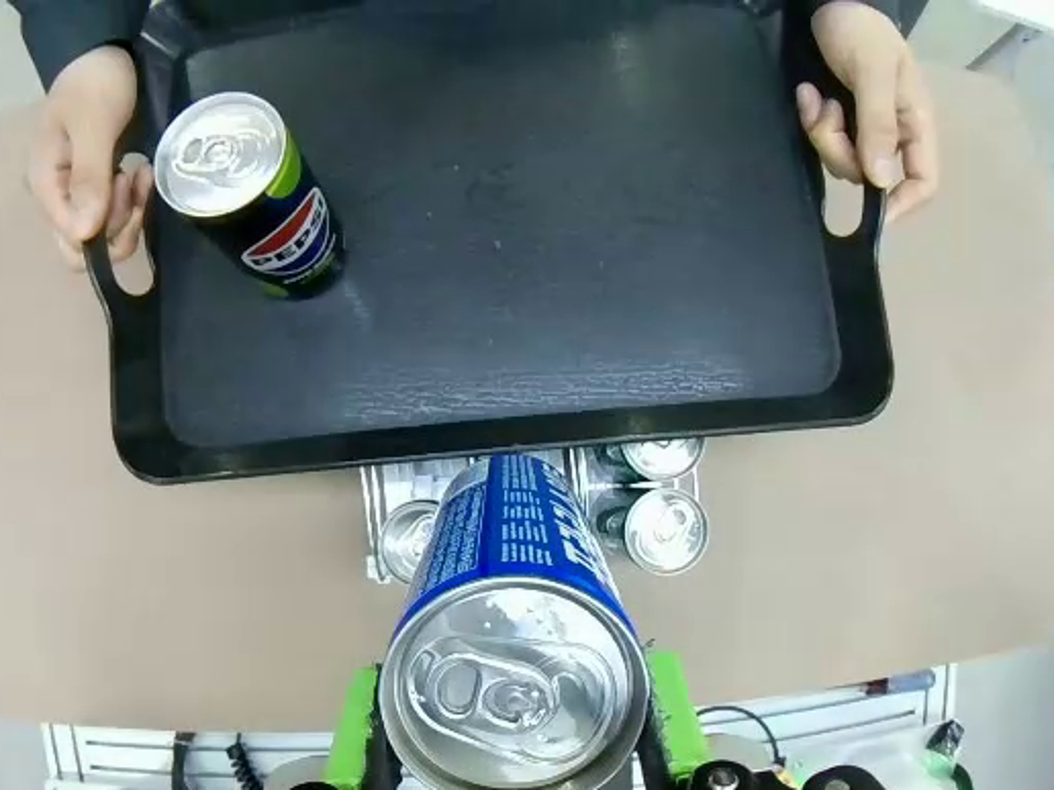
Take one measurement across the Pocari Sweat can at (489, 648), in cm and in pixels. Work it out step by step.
Real span ≈ 4.7 cm
Edges: (379, 695), (618, 594)
Span in pixels = √((618 - 379)² + (695 - 594)²) = 259 px
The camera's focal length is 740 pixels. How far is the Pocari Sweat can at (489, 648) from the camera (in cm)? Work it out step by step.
Distance = focal length · real span / span in pixels = 740 · 4.7 / 259 = 13.4 cm
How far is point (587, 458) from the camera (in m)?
0.551
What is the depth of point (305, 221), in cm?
28.0
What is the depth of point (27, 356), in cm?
57.2
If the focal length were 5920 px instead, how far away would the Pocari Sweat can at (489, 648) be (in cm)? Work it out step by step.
Distance = focal length · real span / span in pixels = 5920 · 4.7 / 259 = 107.4 cm
